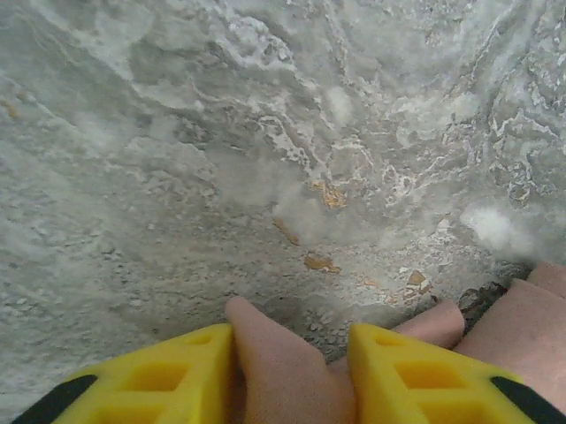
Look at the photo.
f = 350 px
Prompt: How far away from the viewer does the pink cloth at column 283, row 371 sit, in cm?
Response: Its depth is about 8.2cm.

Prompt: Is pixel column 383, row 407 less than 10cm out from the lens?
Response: yes

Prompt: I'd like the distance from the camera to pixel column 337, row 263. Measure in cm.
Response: I'd say 10.4cm.

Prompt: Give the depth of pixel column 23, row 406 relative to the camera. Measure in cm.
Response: 9.1cm or so.

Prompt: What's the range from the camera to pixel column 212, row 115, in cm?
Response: 8.8cm, roughly.

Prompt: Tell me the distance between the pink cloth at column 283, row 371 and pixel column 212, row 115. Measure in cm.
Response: Approximately 6.5cm.

